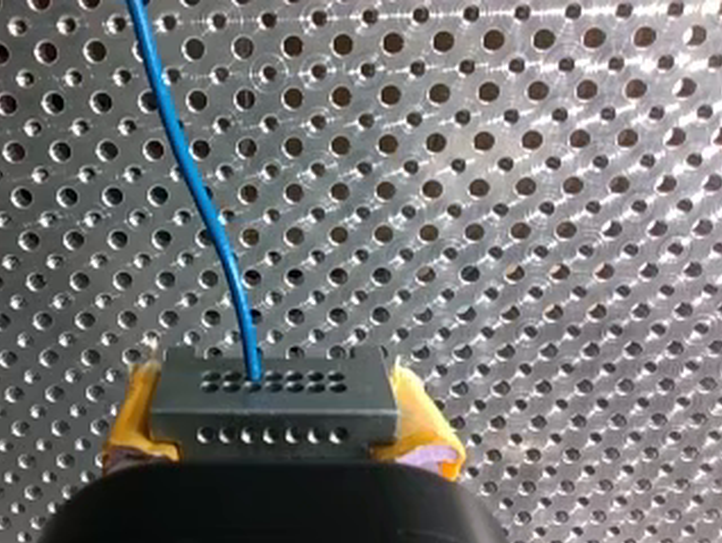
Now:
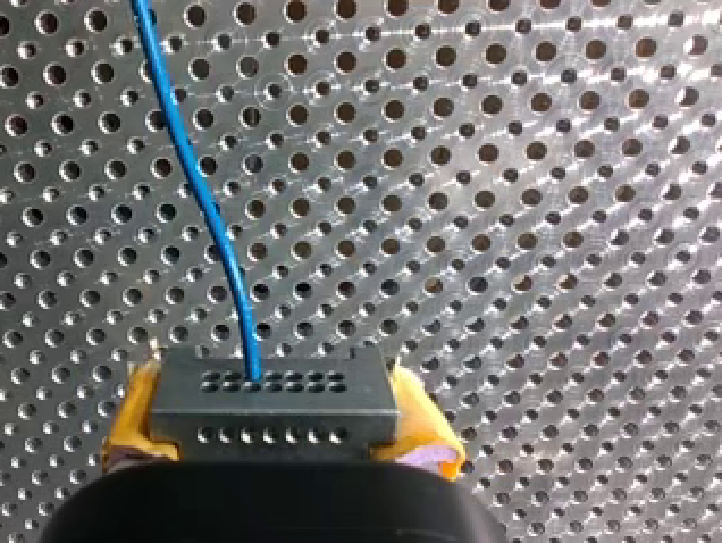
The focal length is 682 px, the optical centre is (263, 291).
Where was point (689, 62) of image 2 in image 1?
[687, 53]
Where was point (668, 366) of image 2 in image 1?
[657, 359]
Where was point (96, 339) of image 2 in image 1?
[85, 323]
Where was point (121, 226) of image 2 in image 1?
[111, 208]
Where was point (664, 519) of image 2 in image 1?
[649, 509]
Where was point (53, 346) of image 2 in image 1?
[41, 329]
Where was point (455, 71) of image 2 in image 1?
[452, 57]
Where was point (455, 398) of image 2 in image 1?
[444, 387]
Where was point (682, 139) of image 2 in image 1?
[677, 130]
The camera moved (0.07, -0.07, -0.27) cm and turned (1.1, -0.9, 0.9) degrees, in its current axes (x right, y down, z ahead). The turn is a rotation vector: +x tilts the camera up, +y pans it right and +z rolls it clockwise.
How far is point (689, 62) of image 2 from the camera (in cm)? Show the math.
Same point in image 1: (687, 53)
Lens distortion: small
With the camera's turn undone = (687, 53) rotated by (-1.1, 0.9, -0.9) degrees = (695, 59)
Shift in x = 695 - 689 = 6 px, too small to triangulate
Depth by eye ≈ 27.8 cm
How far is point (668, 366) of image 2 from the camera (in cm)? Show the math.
Same point in image 1: (657, 359)
Lens distortion: small
With the camera's turn undone = (657, 359) rotated by (-1.1, 0.9, -0.9) degrees = (673, 367)
Shift in x = 673 - 668 = 5 px, too small to triangulate
Depth by eye ≈ 32.9 cm
